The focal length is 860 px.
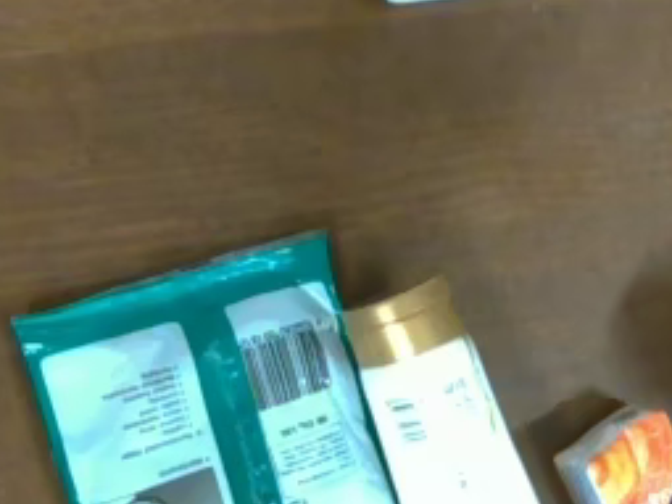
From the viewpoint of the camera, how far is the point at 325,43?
1.362 feet

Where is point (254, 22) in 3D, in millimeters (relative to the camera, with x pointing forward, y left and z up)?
(405, 40, 109)

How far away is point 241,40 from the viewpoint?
1.318 feet

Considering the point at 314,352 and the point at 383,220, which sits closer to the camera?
the point at 314,352

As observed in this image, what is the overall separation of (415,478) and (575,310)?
12.6 cm

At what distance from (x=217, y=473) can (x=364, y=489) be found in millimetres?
66

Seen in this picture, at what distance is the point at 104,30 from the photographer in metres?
0.38

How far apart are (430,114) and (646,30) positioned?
13.8 centimetres

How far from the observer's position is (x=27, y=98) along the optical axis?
366 mm

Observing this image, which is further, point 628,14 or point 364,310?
point 628,14

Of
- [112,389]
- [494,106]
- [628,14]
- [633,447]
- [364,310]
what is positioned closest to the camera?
[112,389]

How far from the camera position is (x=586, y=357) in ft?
1.43

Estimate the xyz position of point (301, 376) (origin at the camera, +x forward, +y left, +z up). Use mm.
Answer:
(374, 16, -54)

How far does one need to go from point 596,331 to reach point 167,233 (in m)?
0.22

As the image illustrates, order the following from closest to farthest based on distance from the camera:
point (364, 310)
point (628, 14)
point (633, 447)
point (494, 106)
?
1. point (364, 310)
2. point (633, 447)
3. point (494, 106)
4. point (628, 14)

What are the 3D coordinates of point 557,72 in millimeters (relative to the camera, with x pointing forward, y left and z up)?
(454, -112, 92)

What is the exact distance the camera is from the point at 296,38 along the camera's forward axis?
1.348ft

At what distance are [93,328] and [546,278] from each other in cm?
22.1

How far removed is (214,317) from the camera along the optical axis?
36.7 cm

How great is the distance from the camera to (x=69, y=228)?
1.195 feet

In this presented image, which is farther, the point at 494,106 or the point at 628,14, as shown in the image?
the point at 628,14

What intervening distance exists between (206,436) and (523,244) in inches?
7.22

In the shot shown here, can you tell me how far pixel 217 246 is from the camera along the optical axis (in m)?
0.38
